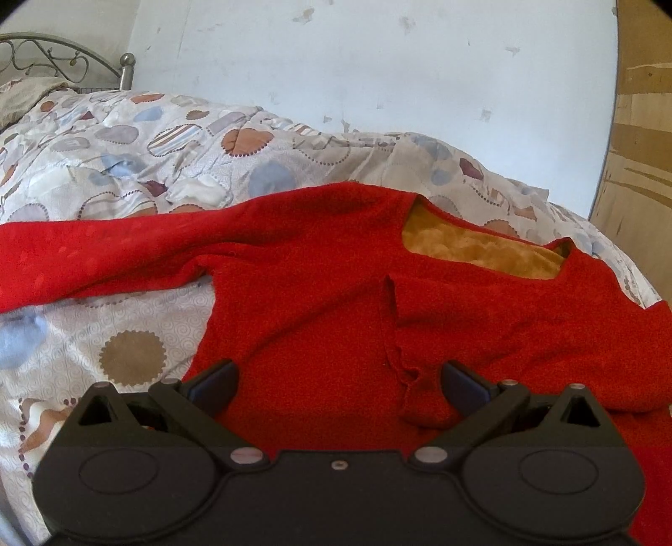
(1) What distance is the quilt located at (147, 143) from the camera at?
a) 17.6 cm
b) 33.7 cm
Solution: b
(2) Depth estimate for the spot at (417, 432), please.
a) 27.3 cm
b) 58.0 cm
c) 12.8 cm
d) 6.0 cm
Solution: c
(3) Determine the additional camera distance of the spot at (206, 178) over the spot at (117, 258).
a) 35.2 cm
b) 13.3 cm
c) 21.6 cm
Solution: b
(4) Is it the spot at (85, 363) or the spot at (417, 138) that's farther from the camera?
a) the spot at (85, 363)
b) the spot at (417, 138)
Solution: b
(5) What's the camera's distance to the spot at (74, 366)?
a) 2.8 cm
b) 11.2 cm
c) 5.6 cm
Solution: b
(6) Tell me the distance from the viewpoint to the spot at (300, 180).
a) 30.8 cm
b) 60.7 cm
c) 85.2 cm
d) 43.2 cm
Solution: a
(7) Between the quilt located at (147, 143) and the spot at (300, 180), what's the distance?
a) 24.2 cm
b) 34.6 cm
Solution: a
